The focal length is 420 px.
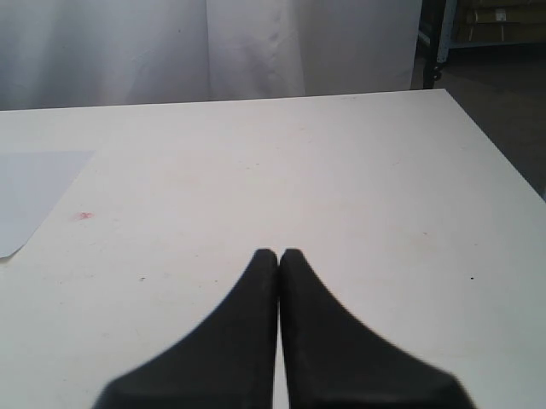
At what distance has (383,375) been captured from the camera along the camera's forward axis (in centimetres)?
6.1

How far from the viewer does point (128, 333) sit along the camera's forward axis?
31.9 centimetres

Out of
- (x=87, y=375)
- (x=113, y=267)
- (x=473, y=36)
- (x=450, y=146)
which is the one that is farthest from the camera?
(x=473, y=36)

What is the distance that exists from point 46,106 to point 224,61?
396 millimetres

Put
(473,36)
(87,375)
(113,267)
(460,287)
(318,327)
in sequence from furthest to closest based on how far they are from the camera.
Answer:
(473,36) > (113,267) > (460,287) > (87,375) > (318,327)

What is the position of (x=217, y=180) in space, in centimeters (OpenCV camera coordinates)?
(-6.4, -0.8, 49.4)

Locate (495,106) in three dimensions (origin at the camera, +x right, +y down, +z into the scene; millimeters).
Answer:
(1162, -418, 2210)

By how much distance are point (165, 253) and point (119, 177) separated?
0.162m

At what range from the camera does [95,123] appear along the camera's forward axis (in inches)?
25.22

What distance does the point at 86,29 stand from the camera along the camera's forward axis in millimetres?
822

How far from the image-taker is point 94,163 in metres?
0.541

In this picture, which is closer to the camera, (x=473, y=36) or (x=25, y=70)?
(x=25, y=70)

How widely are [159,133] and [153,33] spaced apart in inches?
12.62

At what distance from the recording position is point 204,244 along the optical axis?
0.399 m

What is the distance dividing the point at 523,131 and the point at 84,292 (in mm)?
2116

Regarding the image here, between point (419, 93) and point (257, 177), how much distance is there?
348mm

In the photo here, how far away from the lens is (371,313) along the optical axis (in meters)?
0.324

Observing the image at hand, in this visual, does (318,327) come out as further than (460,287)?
No

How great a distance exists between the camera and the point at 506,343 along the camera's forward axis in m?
0.298

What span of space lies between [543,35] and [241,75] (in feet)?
9.091

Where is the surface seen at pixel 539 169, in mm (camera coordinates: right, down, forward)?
(1073, -69, 1704)

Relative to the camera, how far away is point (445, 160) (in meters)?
0.505

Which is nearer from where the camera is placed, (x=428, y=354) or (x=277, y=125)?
(x=428, y=354)
